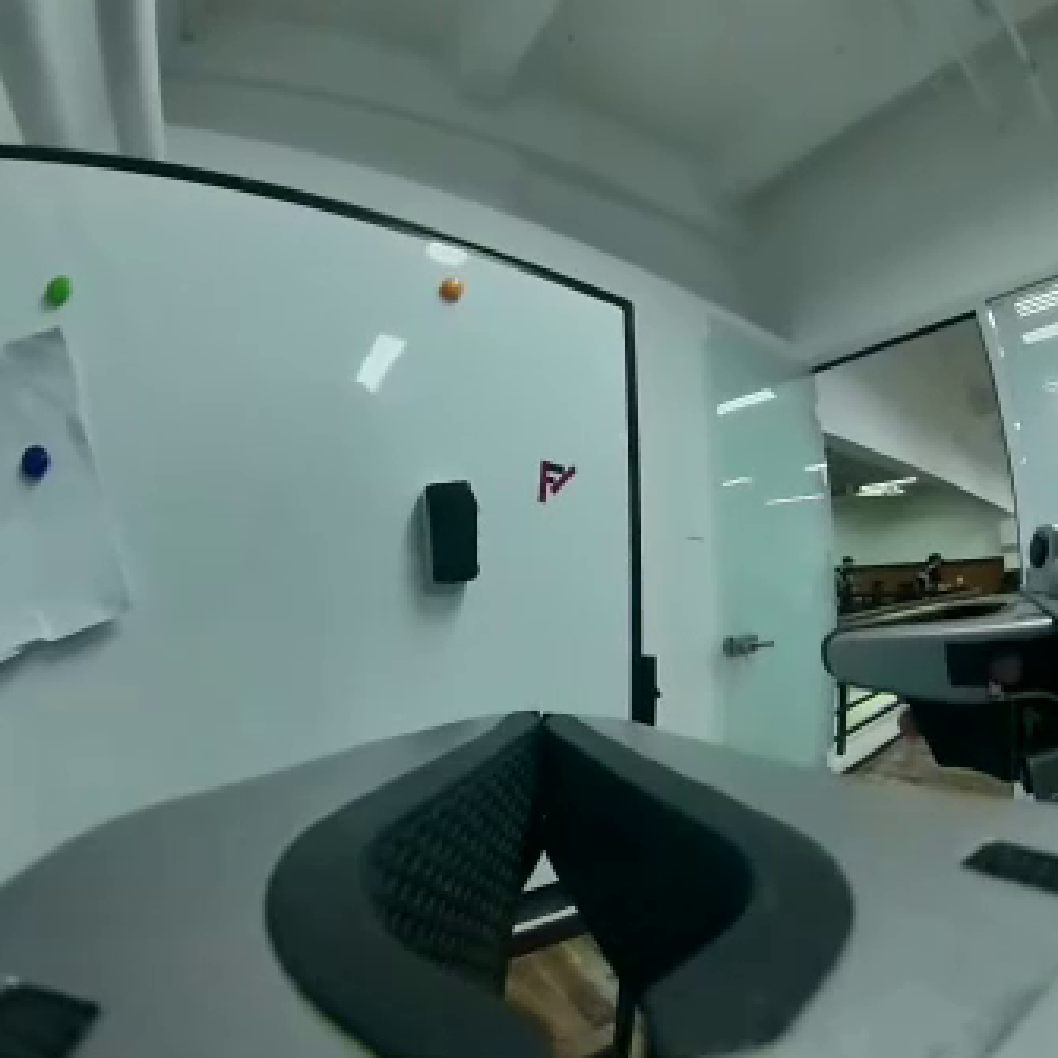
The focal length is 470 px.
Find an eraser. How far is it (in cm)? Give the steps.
Pixel: (450, 535)
Edge pixels: (449, 484), (453, 582)
Size in pixels = √((453 − 449)² + (582 − 484)²) = 98 px
Actual size ≈ 11.0 cm
Depth = focal length × actual size ÷ size in pixels = 470 × 11.0 ÷ 98 = 52.8 cm
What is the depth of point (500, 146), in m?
1.85
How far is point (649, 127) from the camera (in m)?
2.20
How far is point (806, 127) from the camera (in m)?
2.05
